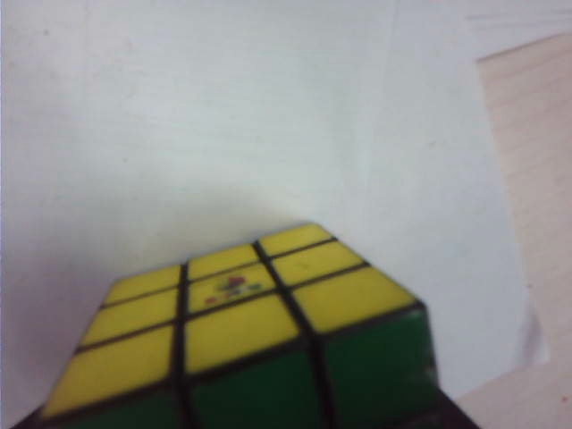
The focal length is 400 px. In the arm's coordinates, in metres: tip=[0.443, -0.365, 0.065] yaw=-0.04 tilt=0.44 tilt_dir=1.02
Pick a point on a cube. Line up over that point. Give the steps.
Cube: pixel (279, 331)
Spot straight below the gripper: (244, 339)
Error right in the picture ≈ 0.000 m
Error up in the picture ≈ 0.022 m
Picture right, in the arm's axes = (cos(yaw), sin(yaw)) = (cos(-0.04), sin(-0.04)) = (0.999, -0.040)
Picture up, in the arm's axes = (-sin(yaw), cos(yaw)) = (0.040, 0.999)
Move = error right · picture right + error up · picture up = 0.000 · (0.999, -0.040) + 0.022 · (0.040, 0.999) = (0.001, 0.022) m
New position = tip + move = (0.443, -0.365) + (0.001, 0.022) = (0.444, -0.343) m
Distance to move = √(0.001² + 0.022²) = 0.022 m
Lined up already (within 0.02 m)? 0.022 ≥ 0.02, so no
